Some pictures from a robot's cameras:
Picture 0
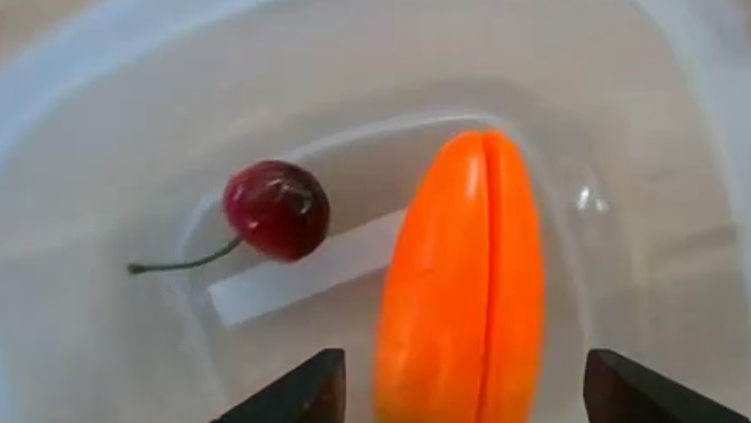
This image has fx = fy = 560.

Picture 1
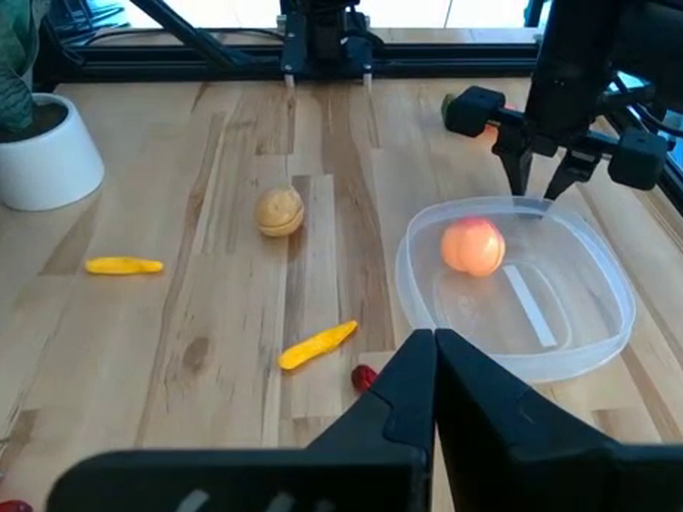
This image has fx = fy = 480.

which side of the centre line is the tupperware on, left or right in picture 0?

left

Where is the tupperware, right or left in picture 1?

right

